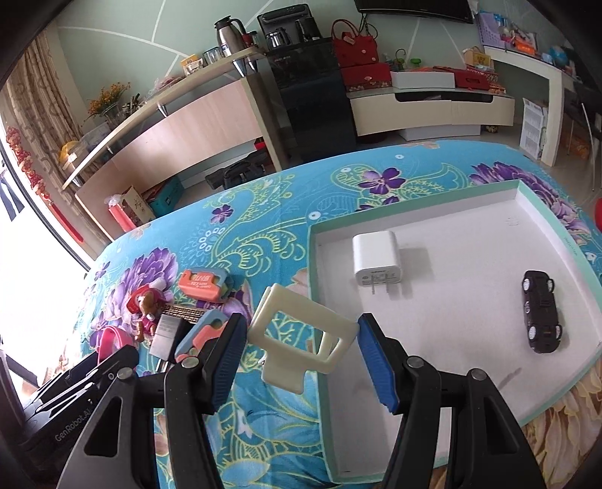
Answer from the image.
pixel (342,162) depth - 34 centimetres
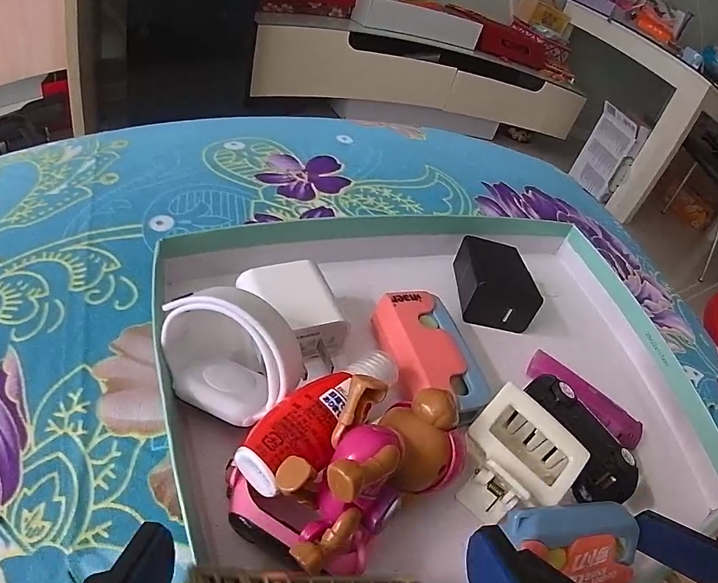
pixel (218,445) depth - 17 centimetres
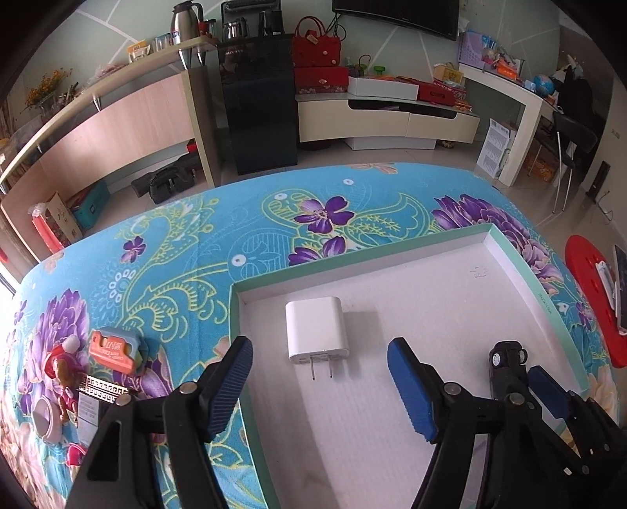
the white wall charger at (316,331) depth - 16 centimetres
